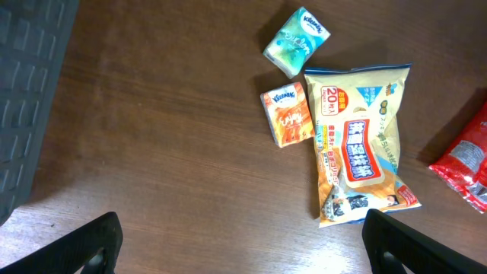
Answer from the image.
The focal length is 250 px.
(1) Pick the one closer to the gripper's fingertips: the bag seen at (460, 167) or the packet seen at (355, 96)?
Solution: The packet
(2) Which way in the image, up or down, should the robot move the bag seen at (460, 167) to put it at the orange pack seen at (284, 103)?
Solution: Up
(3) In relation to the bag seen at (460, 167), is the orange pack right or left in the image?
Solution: Left
